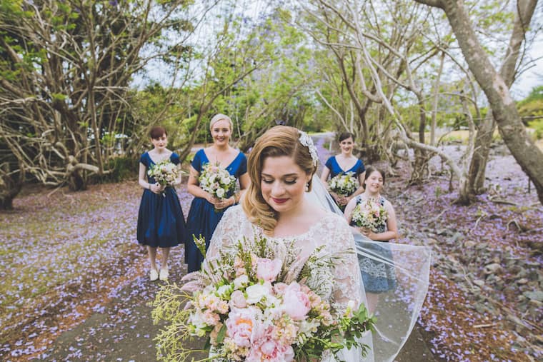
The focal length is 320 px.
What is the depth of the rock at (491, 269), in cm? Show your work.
Edges: (483, 270), (502, 267)
Actual size ~ 33.6 cm
Size in pixels = sqrt((502 - 483)**2 + (270 - 267)**2) = 19 px
Depth = focal length * actual size / size in pixels = 320 * 33.6 / 19 = 565.9 cm
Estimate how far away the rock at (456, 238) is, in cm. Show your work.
Edges: (447, 241), (463, 233)
Actual size ~ 38.9 cm
Size in pixels = sqrt((463 - 447)**2 + (241 - 233)**2) = 18 px
Depth = focal length * actual size / size in pixels = 320 * 38.9 / 18 = 691.6 cm
